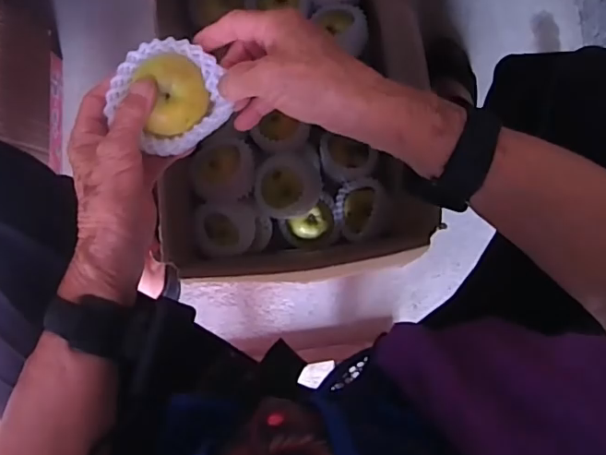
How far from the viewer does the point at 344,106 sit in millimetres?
327

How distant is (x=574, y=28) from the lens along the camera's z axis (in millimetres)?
858

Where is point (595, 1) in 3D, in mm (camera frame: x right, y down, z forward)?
(504, -334, 791)

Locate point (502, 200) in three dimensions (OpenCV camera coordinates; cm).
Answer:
(12.2, -1.2, 32.9)

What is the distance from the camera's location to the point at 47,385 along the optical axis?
32.7cm

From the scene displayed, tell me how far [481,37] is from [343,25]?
273 millimetres

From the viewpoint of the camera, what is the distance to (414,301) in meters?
0.830

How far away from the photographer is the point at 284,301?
2.658 feet

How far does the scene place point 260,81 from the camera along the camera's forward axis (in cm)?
33.4

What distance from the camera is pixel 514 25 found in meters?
0.850

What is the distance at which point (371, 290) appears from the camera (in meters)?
0.805

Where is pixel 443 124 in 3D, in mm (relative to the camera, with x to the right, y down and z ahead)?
(83, -56, 320)

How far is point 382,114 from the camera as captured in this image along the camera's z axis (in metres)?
0.325
